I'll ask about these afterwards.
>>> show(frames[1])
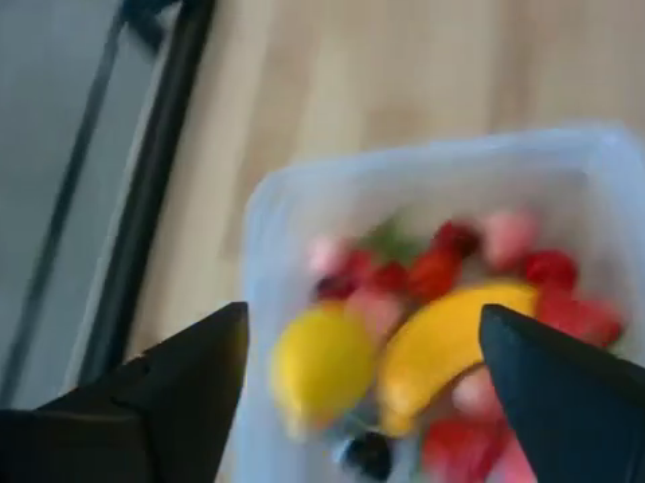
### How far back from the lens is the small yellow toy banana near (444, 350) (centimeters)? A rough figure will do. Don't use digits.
twenty centimetres

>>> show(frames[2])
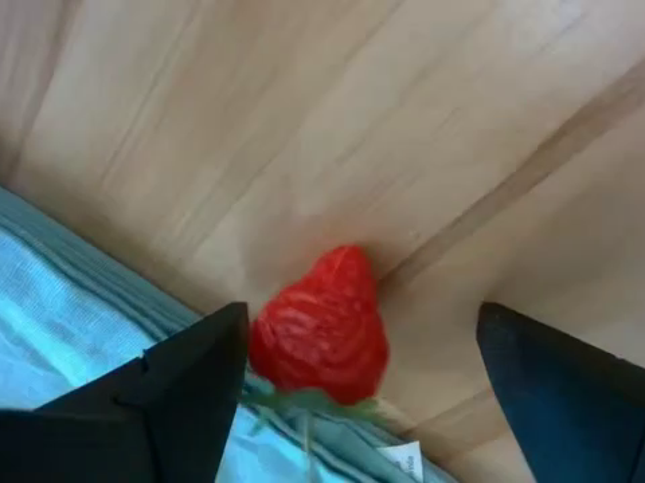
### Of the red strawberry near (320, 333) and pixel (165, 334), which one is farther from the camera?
pixel (165, 334)

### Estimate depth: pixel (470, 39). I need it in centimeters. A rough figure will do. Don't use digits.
eight centimetres

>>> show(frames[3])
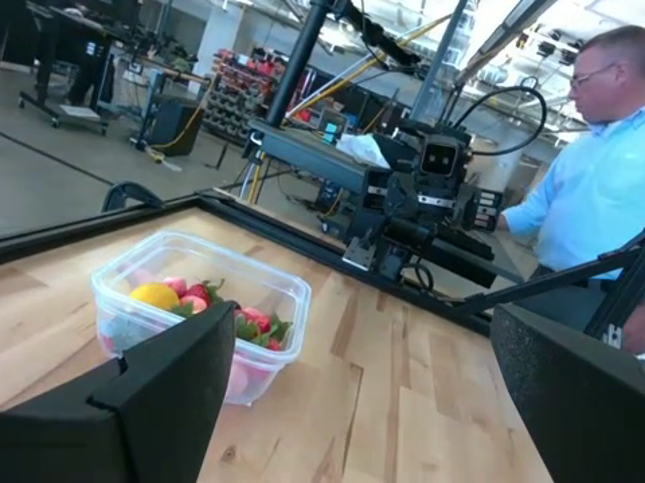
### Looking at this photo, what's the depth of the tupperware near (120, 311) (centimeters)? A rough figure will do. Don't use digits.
thirty-two centimetres

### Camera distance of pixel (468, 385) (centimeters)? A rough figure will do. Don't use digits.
fifty-three centimetres

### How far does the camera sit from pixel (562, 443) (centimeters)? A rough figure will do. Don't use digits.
eight centimetres

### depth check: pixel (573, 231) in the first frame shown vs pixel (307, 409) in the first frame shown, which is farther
pixel (573, 231) in the first frame shown

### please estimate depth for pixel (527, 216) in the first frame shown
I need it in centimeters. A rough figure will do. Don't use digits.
twenty-four centimetres

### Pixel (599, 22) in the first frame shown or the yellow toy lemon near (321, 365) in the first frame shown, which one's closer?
the yellow toy lemon near (321, 365) in the first frame shown

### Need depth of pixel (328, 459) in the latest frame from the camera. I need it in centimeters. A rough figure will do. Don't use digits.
thirty-three centimetres

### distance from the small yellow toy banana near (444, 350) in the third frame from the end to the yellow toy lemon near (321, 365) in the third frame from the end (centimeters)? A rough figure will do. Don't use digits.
six centimetres

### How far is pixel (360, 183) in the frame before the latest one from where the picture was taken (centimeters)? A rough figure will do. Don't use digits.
ten centimetres

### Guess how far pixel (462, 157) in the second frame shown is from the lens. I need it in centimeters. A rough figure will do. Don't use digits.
nine centimetres

